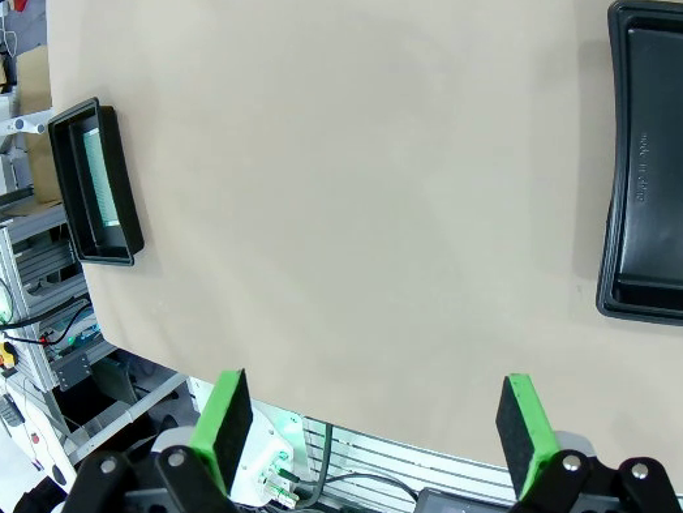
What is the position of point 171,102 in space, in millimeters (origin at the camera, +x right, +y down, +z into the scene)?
(-166, -148, 415)

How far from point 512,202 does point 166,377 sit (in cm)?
227.6

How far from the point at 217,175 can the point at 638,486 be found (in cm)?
40.3

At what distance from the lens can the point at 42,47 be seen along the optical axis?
1.332m

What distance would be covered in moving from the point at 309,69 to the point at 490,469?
52.4cm

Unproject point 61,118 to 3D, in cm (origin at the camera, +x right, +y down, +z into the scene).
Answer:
(-33.8, -16.4, 47.3)

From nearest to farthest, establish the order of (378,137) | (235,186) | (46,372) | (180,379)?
(378,137) → (235,186) → (46,372) → (180,379)

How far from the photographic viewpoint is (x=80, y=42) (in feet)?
1.506

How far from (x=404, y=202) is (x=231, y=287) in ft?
0.689

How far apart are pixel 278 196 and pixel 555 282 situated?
0.760 feet

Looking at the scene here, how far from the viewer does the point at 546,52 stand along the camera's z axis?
0.251 m

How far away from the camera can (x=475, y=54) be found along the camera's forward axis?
0.896ft

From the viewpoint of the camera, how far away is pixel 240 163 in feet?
1.303

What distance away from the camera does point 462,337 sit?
0.349 metres

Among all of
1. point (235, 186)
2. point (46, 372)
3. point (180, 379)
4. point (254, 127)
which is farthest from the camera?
point (180, 379)

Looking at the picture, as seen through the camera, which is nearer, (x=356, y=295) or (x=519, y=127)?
(x=519, y=127)

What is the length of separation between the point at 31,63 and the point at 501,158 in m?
1.762

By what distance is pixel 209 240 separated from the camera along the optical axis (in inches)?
17.66

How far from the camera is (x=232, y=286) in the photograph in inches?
17.88

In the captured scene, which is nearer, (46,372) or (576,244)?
(576,244)

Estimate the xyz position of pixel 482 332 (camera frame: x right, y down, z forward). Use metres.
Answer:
(0.107, 0.058, 0.339)

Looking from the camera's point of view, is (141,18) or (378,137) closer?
(378,137)

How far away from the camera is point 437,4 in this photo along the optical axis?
0.893 ft
